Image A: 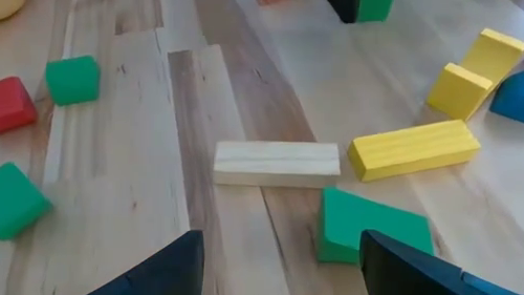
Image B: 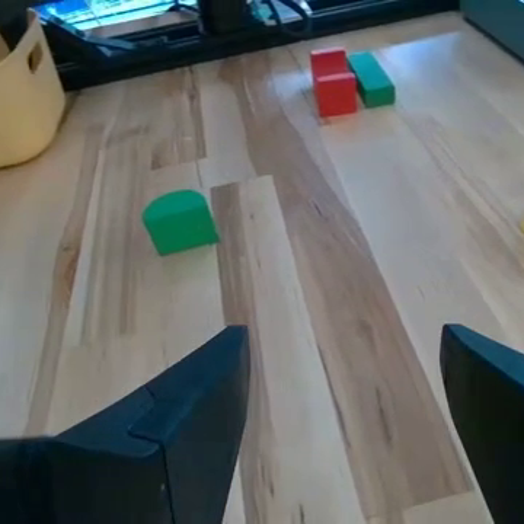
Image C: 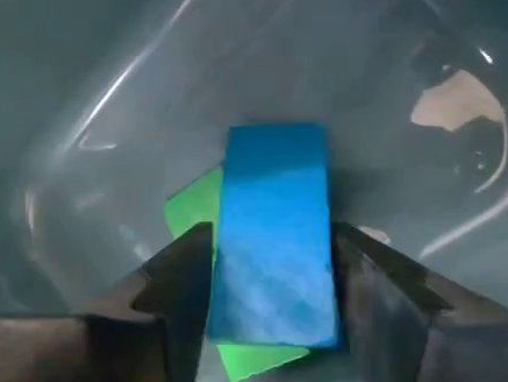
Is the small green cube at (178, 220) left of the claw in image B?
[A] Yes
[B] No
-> [A] Yes
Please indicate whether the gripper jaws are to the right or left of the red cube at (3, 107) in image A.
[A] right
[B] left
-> [A] right
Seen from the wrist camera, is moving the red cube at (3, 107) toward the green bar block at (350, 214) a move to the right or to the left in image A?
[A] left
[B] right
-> [B] right
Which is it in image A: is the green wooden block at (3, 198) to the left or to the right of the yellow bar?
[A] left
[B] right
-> [A] left
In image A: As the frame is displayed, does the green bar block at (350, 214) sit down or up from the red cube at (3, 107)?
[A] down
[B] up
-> [A] down
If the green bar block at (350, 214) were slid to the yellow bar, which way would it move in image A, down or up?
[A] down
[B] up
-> [B] up
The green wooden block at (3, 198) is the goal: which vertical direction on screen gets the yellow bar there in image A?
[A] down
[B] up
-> [A] down
